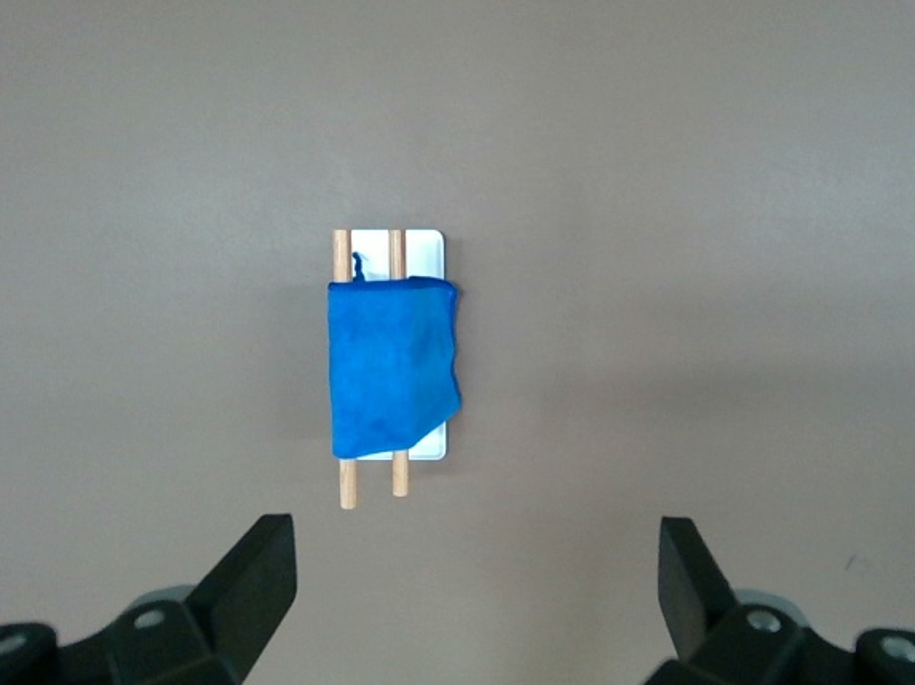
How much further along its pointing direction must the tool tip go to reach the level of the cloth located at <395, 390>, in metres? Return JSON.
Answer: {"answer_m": 0.373}
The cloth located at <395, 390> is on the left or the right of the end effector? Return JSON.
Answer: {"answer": "left"}
